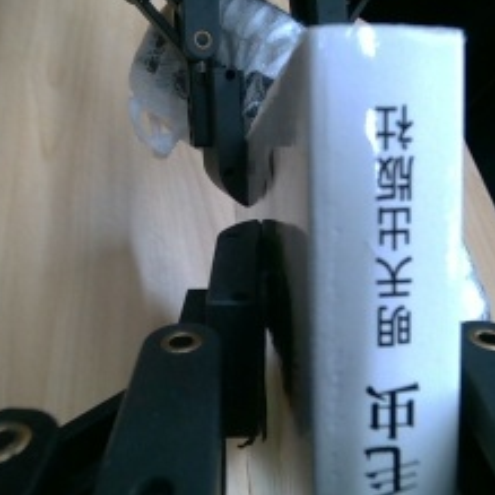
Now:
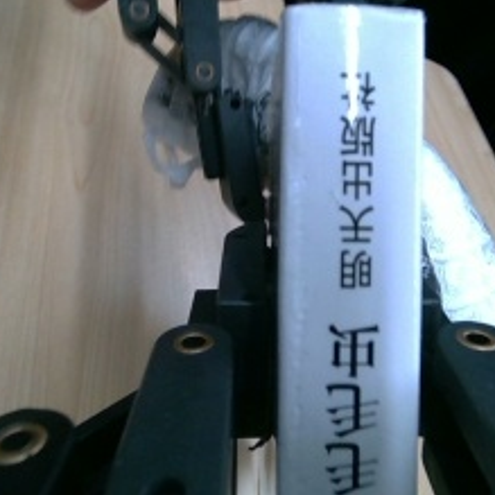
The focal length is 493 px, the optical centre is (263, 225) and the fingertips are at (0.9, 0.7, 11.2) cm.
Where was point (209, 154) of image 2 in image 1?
[198, 124]
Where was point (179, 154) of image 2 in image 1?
[164, 124]
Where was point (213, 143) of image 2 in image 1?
[204, 113]
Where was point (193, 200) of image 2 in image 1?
[174, 172]
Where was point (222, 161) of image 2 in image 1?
[211, 132]
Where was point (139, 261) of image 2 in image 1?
[112, 239]
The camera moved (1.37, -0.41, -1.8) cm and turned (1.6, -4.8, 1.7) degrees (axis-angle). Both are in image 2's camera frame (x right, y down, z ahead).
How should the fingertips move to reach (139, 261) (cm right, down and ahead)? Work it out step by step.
Match in image 1: (112, 239)
Lens distortion: small
With the camera's turn undone = (112, 239) rotated by (-1.6, 4.8, -1.7) degrees = (157, 256)
Parallax in x = 157 - 139 = 18 px
Pixels from centre = 157 - 263 = -106 px
Depth = (focal length × move right - pixels from centre × move ahead) / parallax = (493 × 1.37 - (-106) × (-1.8)) / 18 = (675.41 - 190.8) / 18 = 484.61 / 18 = 26.9 cm
Right of the camera = (x - centre x) × depth / focal length = (139 - 263) × 26.9 / 493 = -6.8 cm
Down from the camera = (y - centre y) × depth / focal length = (261 - 225) × 26.9 / 493 = 2.0 cm
Offset = (right, down, depth) - fingertips = (-6.8, 2.0, 26.9) - (0.9, 0.7, 11.2) = (-7.7, 1.3, 15.7) cm
Between the fingers? no
